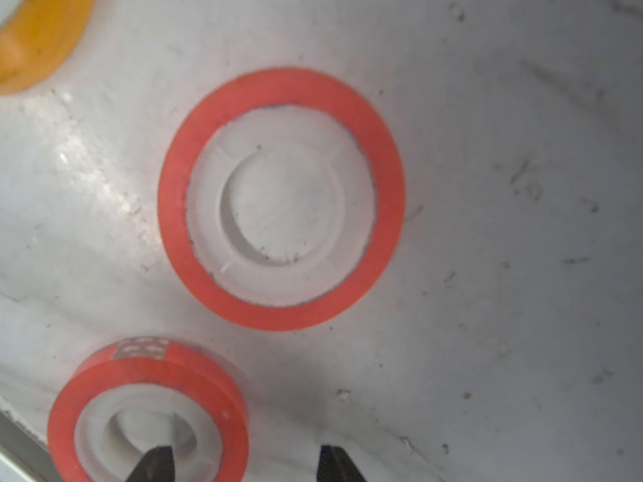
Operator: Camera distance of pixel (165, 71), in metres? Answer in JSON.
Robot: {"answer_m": 0.069}
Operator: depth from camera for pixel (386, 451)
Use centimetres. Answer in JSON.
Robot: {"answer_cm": 10.5}
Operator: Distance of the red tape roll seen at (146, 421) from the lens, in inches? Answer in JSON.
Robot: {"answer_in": 3.4}
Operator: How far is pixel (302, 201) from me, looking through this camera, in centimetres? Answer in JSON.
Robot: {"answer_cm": 8.2}
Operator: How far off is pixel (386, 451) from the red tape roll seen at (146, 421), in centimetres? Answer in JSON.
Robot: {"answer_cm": 7.0}
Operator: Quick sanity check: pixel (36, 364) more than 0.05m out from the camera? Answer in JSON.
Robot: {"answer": true}
